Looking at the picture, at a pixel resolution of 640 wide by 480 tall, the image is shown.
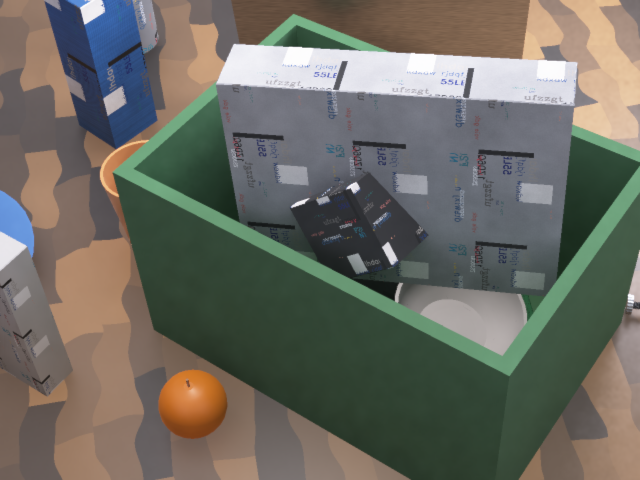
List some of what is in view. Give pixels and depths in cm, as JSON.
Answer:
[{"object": "box", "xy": [419, 144], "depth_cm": 82.5}]

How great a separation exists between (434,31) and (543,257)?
15.89 inches

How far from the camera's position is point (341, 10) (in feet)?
3.890

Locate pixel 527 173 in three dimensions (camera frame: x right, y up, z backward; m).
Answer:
(0.155, 0.050, -0.823)

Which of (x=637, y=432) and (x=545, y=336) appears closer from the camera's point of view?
(x=545, y=336)

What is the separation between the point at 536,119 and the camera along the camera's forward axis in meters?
0.787

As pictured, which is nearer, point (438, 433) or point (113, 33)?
point (438, 433)

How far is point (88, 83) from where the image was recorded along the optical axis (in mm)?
1219

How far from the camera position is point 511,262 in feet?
2.924

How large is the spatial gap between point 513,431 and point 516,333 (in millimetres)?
105

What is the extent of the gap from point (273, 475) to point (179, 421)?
97mm

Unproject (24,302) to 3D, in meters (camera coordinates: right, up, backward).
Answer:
(-0.258, -0.055, -0.959)

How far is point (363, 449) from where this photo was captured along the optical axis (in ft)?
3.238

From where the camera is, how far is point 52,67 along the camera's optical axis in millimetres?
1383

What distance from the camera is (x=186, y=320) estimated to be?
1.035 metres

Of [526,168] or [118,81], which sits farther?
[118,81]

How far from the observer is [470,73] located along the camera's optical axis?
808mm

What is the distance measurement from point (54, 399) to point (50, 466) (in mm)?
73
